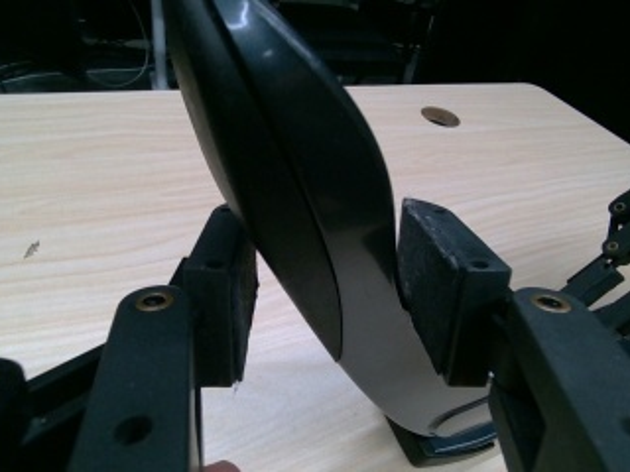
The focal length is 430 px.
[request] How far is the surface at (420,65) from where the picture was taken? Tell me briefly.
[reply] It's roughly 155.6 cm from the lens.
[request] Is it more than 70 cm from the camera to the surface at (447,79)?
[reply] Yes.
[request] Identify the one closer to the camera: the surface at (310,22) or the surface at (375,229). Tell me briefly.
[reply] The closer one is the surface at (375,229).
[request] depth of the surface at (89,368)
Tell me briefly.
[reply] Close to 6.7 cm.
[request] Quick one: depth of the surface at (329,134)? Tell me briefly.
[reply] About 7.3 cm from the camera.
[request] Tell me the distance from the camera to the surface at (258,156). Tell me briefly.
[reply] Around 7.2 cm.
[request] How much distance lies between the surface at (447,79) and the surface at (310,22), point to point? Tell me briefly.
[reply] Somewhere around 55.8 cm.
